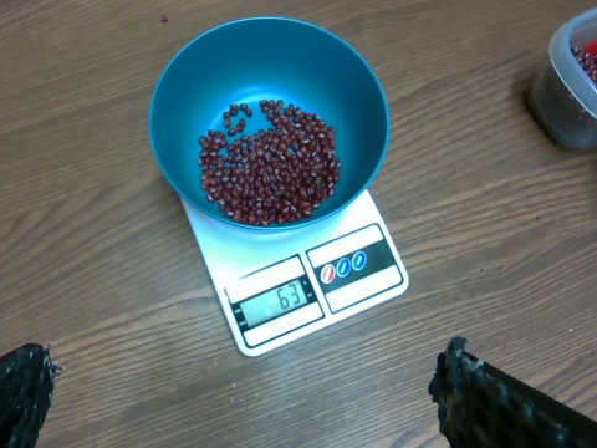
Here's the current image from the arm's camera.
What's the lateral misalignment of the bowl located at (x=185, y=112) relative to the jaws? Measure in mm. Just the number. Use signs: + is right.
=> -51
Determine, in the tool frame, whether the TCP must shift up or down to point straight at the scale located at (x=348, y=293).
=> down
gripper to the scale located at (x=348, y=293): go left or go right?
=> right
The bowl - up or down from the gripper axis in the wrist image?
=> up
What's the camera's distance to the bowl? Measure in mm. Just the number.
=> 322
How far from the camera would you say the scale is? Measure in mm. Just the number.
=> 332
